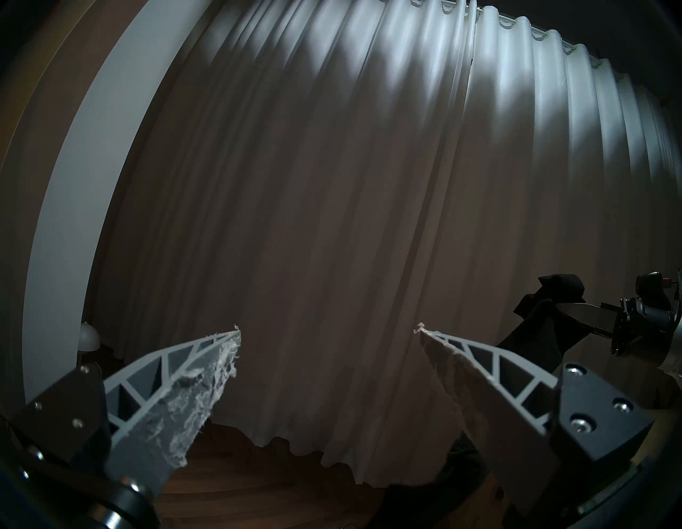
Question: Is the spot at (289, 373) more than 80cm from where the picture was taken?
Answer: yes

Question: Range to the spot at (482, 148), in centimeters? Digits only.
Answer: 119.8

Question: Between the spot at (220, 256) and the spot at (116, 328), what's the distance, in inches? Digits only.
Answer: 34.5

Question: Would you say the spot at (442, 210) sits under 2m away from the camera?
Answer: yes

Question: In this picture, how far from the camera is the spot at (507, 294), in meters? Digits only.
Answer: 1.104

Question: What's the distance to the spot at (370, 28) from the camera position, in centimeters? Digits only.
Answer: 136.9

